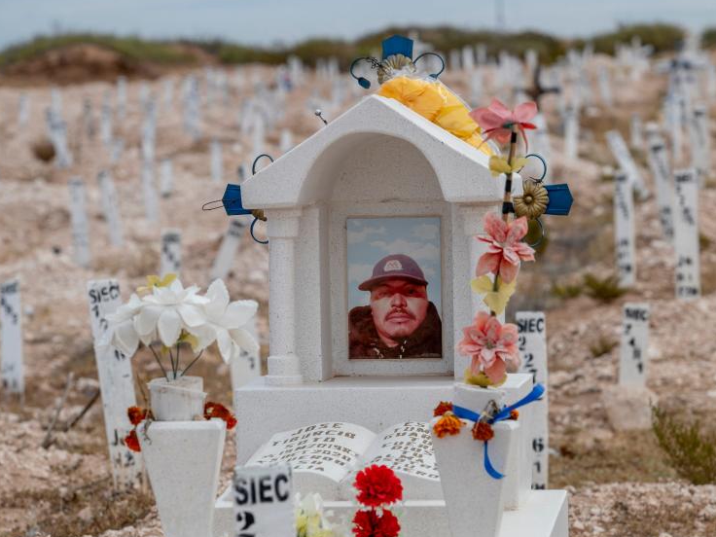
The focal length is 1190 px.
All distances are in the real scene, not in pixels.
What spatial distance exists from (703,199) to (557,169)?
3.53 m

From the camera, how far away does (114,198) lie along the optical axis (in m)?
17.8

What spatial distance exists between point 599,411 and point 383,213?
487cm

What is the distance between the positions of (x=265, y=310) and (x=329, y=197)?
8.86m

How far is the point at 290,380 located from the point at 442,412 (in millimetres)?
1495

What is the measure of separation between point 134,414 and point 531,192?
214cm

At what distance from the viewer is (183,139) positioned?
26058 mm

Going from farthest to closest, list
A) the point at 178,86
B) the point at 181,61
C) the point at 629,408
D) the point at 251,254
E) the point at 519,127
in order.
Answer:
the point at 181,61, the point at 178,86, the point at 251,254, the point at 629,408, the point at 519,127

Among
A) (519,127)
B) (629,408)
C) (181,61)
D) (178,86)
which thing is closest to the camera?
(519,127)

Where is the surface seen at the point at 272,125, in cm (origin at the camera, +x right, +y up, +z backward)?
(-196, 328, -2758)

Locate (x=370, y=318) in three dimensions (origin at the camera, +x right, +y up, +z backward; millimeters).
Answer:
(64, -263, -6274)

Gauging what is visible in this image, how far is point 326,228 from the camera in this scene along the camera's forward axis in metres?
6.27

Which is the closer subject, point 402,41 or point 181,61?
point 402,41

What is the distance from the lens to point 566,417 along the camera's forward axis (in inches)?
411

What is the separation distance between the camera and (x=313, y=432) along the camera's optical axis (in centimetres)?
567

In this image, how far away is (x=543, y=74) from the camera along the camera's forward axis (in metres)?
33.9

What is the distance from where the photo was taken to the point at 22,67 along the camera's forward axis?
1565 inches

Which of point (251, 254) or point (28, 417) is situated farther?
point (251, 254)

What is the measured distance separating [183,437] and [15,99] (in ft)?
93.1

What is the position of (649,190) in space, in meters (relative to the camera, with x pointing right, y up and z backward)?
(5.11, 1.37, -20.89)

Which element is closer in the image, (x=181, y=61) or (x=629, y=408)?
(x=629, y=408)

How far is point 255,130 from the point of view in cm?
2398

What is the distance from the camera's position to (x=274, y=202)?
5.83m
